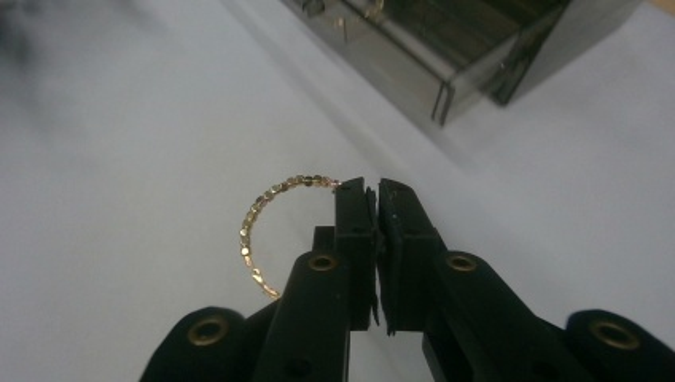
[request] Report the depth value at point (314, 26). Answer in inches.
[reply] 10 inches.
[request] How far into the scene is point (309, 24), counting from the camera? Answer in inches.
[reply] 10 inches.
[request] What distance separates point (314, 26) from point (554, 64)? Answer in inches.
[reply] 7 inches.
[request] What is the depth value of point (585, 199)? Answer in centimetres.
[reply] 19 centimetres.
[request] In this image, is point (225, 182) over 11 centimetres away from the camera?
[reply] Yes.
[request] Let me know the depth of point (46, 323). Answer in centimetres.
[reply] 17 centimetres.
